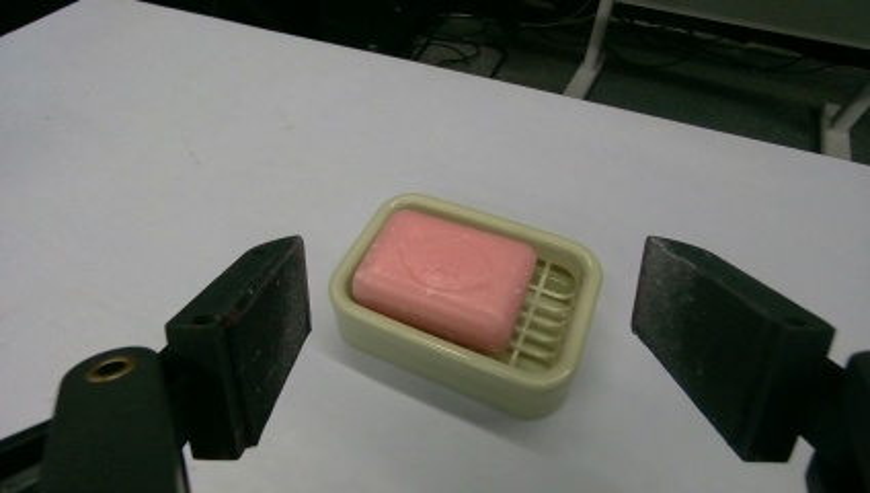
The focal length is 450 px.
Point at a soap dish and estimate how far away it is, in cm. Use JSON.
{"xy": [518, 378], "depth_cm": 18.5}
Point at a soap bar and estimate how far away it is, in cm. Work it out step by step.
Pixel: (442, 276)
Endpoints: (368, 252), (520, 303)
Size in the image = √((520 - 368)² + (303 - 252)²) = 160 px
Real size ≈ 7.4 cm
Distance = focal length · real size / size in the image = 450 · 7.4 / 160 = 20.8 cm
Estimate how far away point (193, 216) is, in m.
0.292
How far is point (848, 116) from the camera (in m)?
1.269
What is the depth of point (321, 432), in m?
0.206
